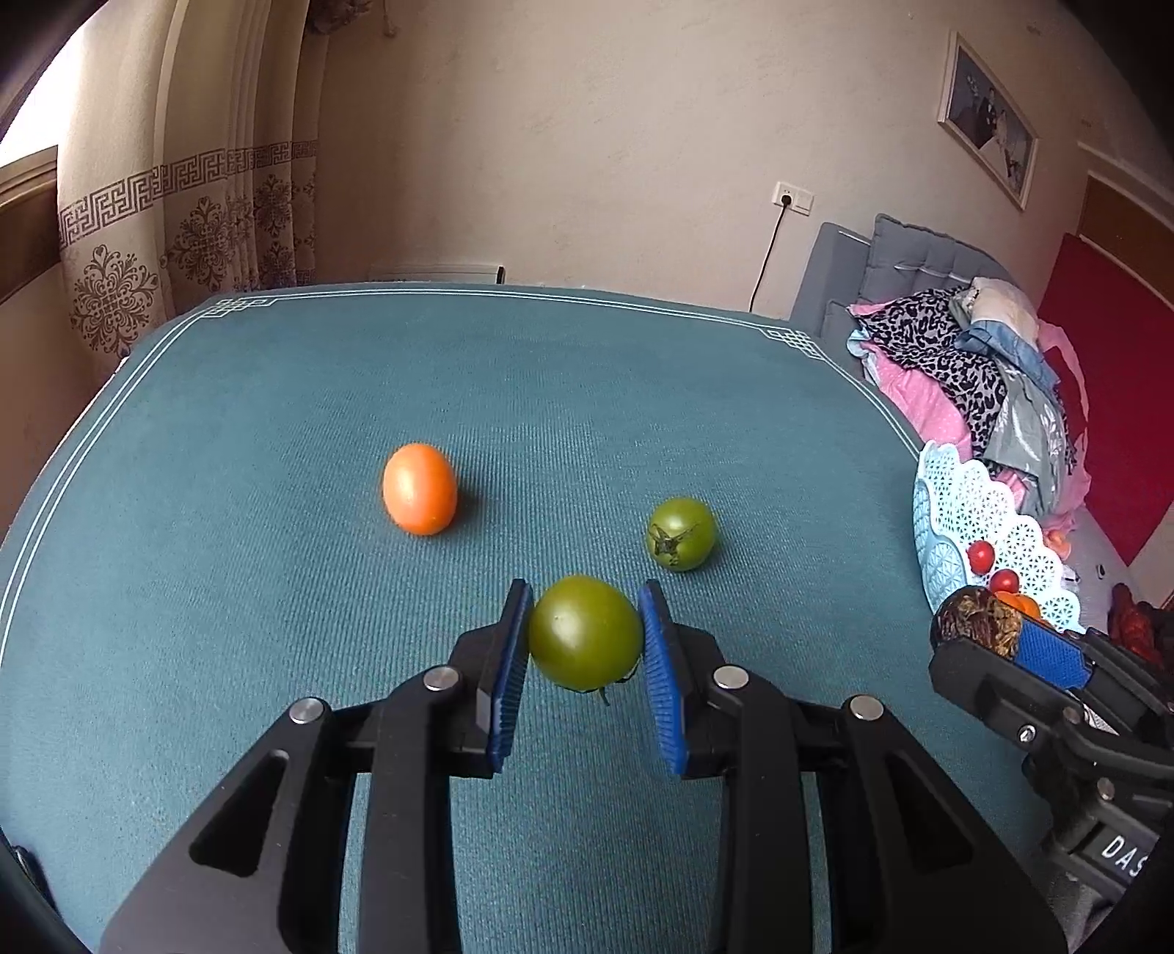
<question>For the orange fruit @ <417, 475> to end up at the basket @ <960, 508>, does it shift right or left?</question>
<answer>right</answer>
<question>The basket @ <960, 508> is where the green tomato @ <585, 627> has to end up. Which way does it move, left or right?</question>
<answer>right</answer>
<question>Would getting the orange fruit @ <417, 475> to the green tomato @ <585, 627> involve moving it closer to the camera or farther from the camera?</question>
<answer>closer</answer>
<question>Would the green tomato @ <585, 627> turn out too wide for fingers spreading to 1 centimeter?</question>
<answer>yep</answer>
<question>Relative to the photo, should the green tomato @ <585, 627> be pushed down or up so it arrives at the orange fruit @ <417, 475>?</question>
<answer>up</answer>
<question>Would you say the basket @ <960, 508> is closer to the viewer than the green tomato @ <585, 627>, or farther from the viewer?</question>
<answer>farther</answer>
